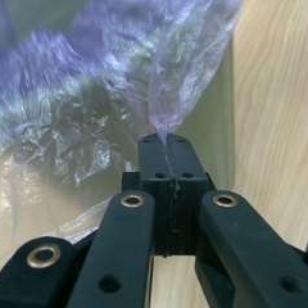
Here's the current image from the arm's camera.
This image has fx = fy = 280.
Let me know the depth of point 275,118. [m]

About 0.323 m.

Camera-to-point 297,59 range (m)?

About 0.374 m.

Tell me if point 292,140 is nearer to the camera than 0.2 m. Return a boolean.

False

how far apart point 276,92 and point 275,118
[m]

About 0.044 m.

Give the 3D distance separating point 259,168 and point 110,235. [m]

About 0.253 m.

